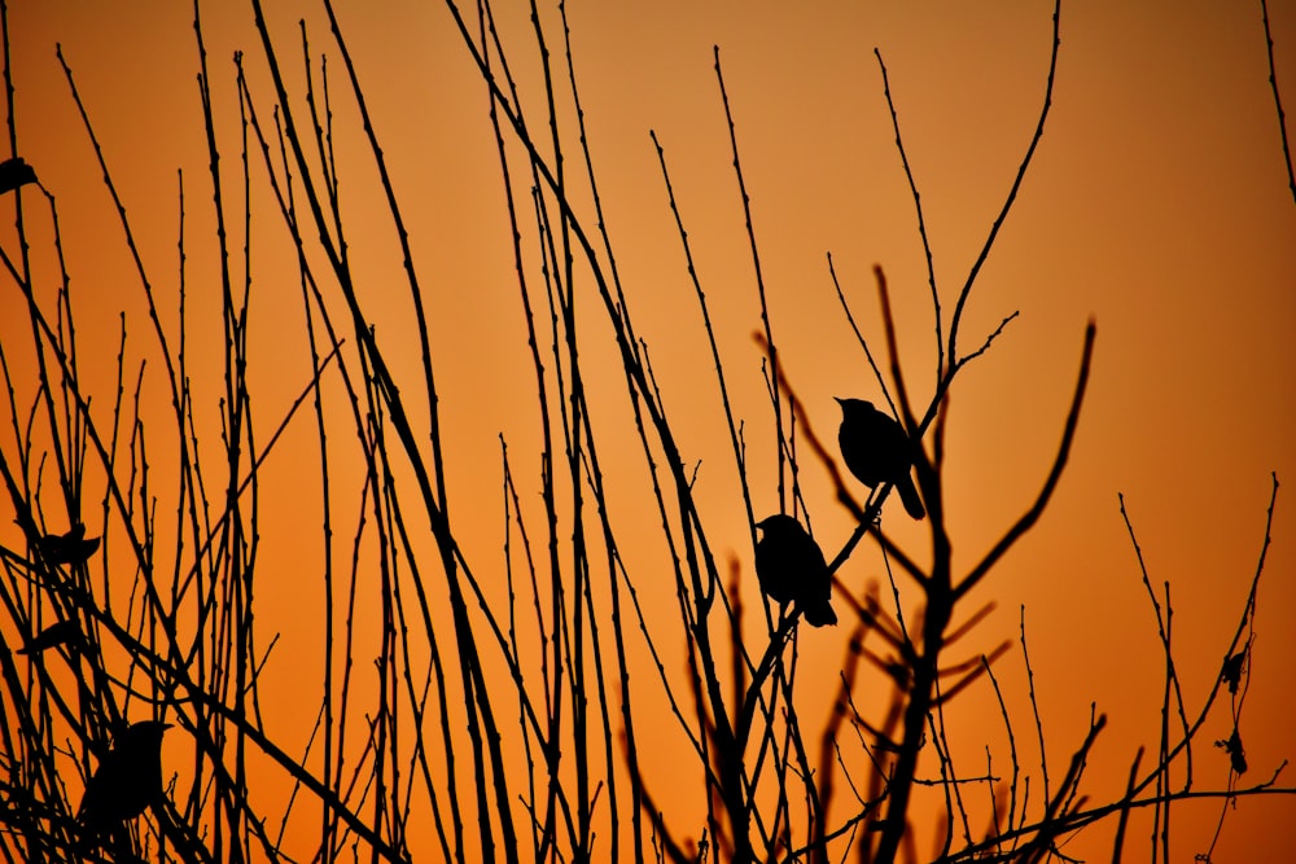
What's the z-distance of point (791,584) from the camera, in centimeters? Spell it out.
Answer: One hundred forty centimetres
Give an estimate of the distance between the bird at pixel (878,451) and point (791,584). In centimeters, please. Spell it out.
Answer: Thirty-five centimetres
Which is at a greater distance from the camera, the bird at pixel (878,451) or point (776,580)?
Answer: The bird at pixel (878,451)
